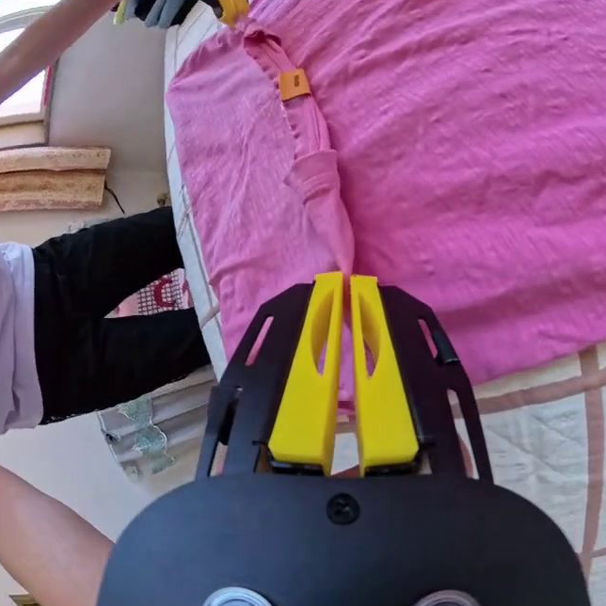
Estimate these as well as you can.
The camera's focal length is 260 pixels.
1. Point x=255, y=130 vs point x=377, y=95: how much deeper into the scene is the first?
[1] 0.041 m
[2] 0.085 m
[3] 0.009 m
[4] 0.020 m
2
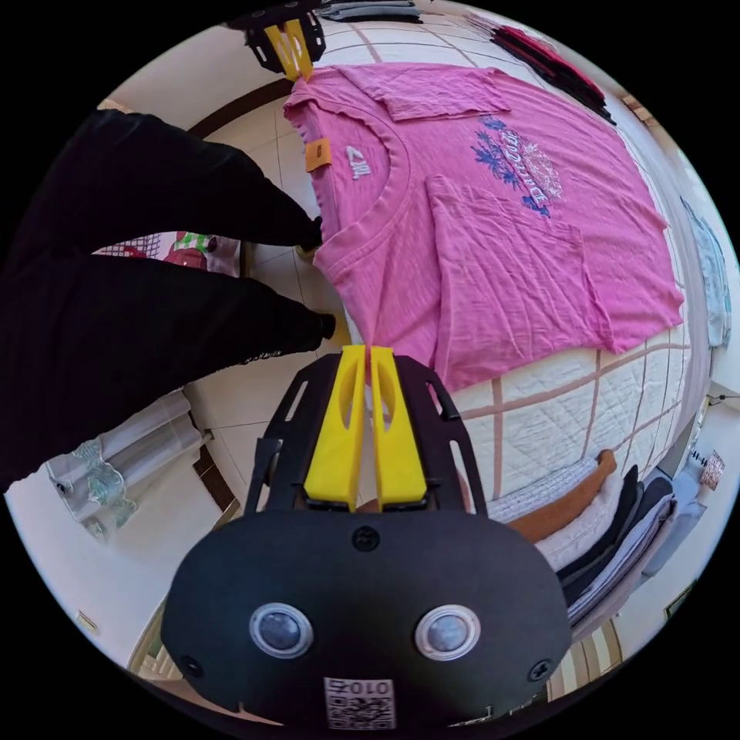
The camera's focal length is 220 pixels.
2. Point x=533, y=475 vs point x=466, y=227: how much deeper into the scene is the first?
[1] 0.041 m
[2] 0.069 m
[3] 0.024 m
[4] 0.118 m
2
